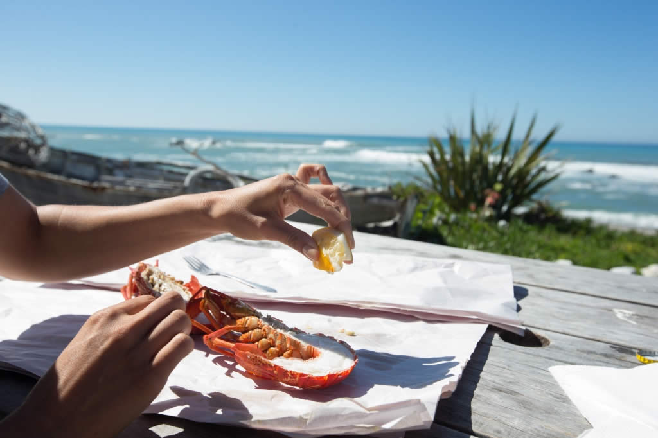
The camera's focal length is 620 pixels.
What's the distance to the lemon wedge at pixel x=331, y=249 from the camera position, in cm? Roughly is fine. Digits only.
60

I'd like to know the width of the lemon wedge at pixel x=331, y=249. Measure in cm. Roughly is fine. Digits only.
3

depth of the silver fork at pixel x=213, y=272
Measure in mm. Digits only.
875

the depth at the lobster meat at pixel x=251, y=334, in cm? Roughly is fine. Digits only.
63

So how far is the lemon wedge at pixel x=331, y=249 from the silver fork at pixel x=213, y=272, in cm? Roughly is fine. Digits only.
32

